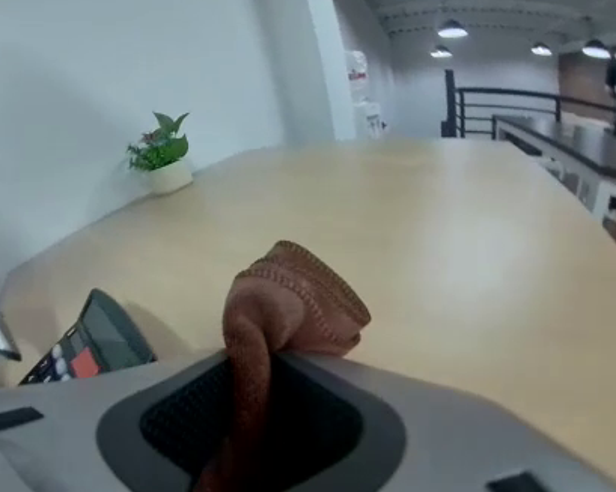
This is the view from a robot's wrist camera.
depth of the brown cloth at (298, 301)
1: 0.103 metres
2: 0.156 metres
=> 1: 0.103 metres
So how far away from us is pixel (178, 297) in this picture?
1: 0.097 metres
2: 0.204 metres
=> 2: 0.204 metres
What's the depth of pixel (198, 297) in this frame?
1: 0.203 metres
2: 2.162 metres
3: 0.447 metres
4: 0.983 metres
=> 1: 0.203 metres
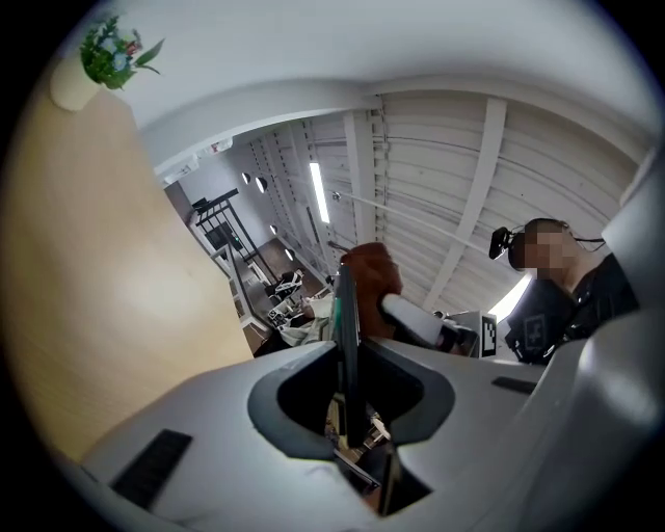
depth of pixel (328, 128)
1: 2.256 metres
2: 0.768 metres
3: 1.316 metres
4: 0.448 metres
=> 1: 2.256 metres
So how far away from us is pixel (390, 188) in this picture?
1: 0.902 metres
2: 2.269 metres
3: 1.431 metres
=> 2: 2.269 metres
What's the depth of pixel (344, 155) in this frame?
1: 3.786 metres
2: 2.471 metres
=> 2: 2.471 metres
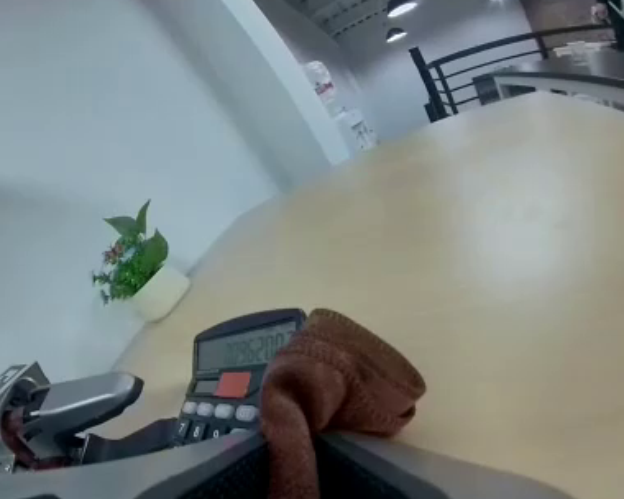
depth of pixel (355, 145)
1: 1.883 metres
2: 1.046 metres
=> 1: 1.883 metres
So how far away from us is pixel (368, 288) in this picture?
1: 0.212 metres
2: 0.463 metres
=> 1: 0.212 metres
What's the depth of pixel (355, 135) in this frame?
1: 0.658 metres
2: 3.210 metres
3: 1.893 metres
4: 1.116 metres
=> 3: 1.893 metres
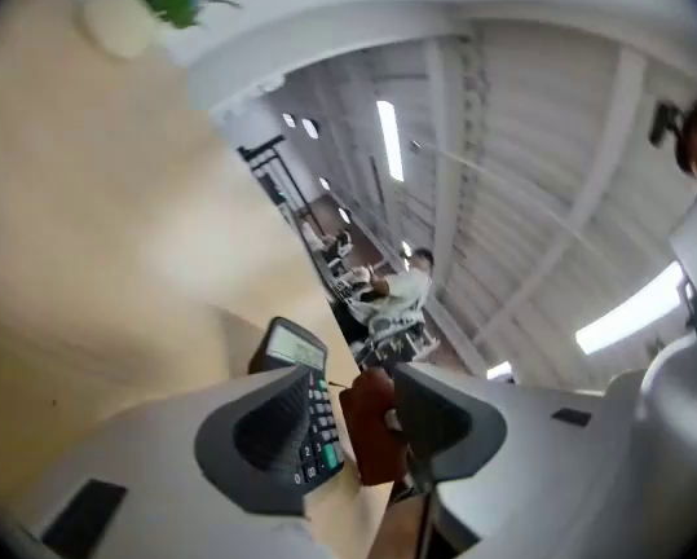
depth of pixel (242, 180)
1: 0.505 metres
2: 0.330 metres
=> 1: 0.505 metres
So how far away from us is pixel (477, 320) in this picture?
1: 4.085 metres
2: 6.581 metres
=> 1: 4.085 metres
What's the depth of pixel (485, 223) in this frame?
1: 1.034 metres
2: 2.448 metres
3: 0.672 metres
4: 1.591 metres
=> 2: 2.448 metres
